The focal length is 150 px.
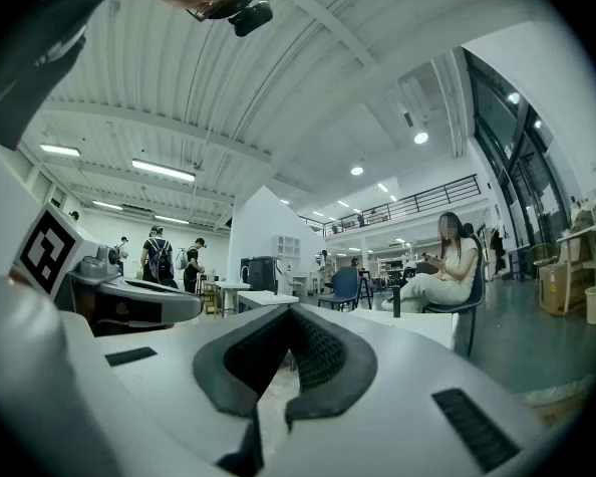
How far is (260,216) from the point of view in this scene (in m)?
4.007

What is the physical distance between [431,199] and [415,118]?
2710 millimetres

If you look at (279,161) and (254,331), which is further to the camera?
(279,161)

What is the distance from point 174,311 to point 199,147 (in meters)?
2.832

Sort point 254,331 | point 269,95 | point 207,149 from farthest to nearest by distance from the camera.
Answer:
point 207,149, point 269,95, point 254,331

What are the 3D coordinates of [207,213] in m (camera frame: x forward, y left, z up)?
(4.526, 3.028, 0.809)

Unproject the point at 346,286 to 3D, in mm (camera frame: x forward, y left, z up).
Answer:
(1916, -638, -635)

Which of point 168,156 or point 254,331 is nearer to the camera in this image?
point 254,331

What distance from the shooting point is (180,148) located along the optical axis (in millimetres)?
1867

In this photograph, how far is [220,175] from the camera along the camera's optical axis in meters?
2.750

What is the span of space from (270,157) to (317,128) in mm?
983

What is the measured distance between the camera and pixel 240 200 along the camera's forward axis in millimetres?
3575

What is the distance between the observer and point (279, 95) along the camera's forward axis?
1.322 m

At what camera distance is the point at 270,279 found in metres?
2.925

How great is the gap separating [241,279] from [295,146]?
2754 mm

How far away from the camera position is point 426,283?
3.093 ft

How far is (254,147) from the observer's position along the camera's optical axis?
2.094 metres

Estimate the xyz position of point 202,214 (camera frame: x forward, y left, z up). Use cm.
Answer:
(443.5, 316.4, 76.5)

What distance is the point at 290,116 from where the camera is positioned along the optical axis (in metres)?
1.613

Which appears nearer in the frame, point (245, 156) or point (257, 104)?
point (257, 104)

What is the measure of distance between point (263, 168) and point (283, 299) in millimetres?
2152

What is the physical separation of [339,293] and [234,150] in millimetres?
2501

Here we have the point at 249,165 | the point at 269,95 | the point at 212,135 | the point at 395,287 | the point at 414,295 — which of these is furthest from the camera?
the point at 249,165
